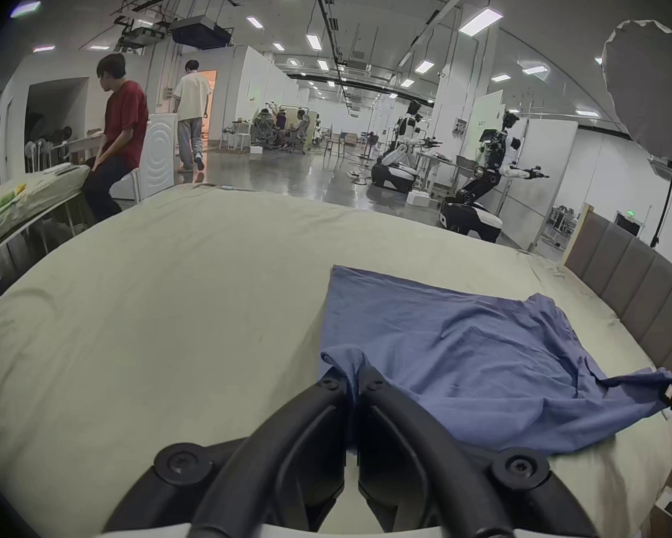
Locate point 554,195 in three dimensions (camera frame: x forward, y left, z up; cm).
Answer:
(181.9, -242.3, 83.1)

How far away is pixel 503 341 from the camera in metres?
0.34

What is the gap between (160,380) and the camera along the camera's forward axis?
0.695 feet

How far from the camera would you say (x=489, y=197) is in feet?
10.56

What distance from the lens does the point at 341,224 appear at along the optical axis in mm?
725

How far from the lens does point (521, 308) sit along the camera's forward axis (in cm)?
42.0

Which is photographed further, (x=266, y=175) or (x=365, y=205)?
(x=266, y=175)

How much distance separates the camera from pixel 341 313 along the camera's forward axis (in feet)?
1.20

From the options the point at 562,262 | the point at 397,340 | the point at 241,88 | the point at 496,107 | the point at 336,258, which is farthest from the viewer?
the point at 241,88

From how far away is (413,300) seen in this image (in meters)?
0.42

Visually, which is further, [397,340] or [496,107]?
[496,107]

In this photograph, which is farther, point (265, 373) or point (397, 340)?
point (397, 340)

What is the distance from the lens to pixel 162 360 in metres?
0.23

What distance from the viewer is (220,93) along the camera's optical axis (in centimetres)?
515.0

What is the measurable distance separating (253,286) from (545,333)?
57.9 cm

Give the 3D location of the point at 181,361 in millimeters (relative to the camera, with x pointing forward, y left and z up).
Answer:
(242, 193, -114)

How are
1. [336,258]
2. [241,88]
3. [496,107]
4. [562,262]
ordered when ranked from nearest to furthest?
[336,258] < [562,262] < [496,107] < [241,88]

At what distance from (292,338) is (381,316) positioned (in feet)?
0.47

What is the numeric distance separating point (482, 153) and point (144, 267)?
304.2 cm

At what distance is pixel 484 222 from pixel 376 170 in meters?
2.10

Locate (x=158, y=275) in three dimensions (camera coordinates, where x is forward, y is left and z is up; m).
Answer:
(0.365, 0.328, -0.013)

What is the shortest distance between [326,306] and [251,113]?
309.86 inches

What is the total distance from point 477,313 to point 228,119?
295.42 inches
